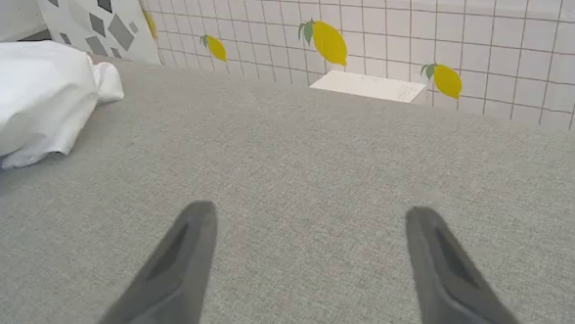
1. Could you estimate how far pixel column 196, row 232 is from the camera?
around 9.9 centimeters
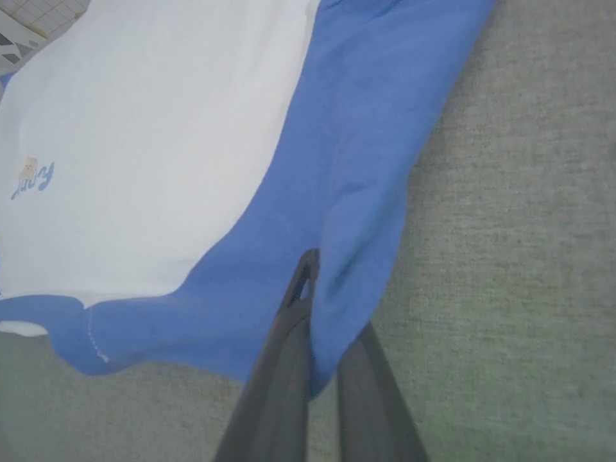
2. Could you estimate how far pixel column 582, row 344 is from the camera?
around 8.9 centimeters
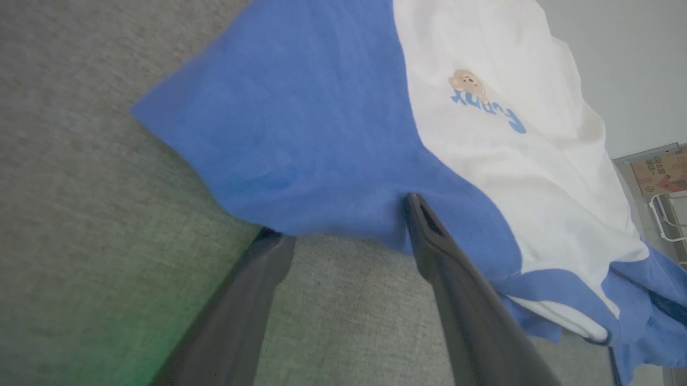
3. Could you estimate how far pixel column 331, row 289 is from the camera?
around 10.3 centimeters
